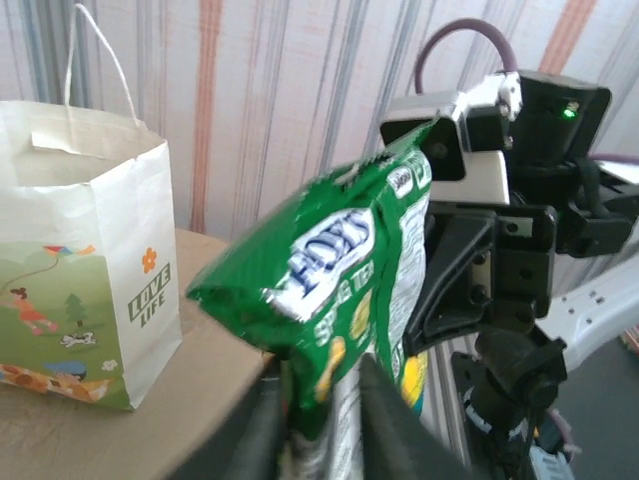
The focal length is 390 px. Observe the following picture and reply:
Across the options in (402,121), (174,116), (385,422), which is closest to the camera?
(385,422)

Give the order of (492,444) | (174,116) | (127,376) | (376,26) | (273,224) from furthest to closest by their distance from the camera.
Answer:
1. (174,116)
2. (376,26)
3. (492,444)
4. (127,376)
5. (273,224)

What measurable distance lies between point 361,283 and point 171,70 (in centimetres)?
67.6

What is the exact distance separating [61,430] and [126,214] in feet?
0.772

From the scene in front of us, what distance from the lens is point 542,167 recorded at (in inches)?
10.18

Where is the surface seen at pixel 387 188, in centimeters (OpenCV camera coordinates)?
(2.2, -1.5, 12.0)

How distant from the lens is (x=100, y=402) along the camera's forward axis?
0.384m

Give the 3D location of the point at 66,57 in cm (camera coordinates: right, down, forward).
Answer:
(-42.6, -30.7, 65.7)

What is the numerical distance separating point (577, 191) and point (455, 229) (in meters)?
0.133

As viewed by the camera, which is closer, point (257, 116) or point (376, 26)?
point (376, 26)

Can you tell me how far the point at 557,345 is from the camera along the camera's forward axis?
391mm

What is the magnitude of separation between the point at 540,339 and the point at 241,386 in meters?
0.339

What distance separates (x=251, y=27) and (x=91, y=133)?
319 mm

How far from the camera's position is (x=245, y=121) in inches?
26.69

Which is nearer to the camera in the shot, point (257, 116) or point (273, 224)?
point (273, 224)

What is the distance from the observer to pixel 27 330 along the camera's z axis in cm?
32.5

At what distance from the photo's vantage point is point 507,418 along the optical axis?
44.9cm

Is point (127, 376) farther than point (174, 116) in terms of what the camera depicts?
No

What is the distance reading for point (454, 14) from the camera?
0.564m

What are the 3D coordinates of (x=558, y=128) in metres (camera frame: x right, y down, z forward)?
(0.152, -0.068, 0.240)

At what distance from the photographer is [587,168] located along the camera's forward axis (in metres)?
0.260

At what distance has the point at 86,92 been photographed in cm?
68.9

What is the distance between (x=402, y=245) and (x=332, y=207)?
0.123 ft
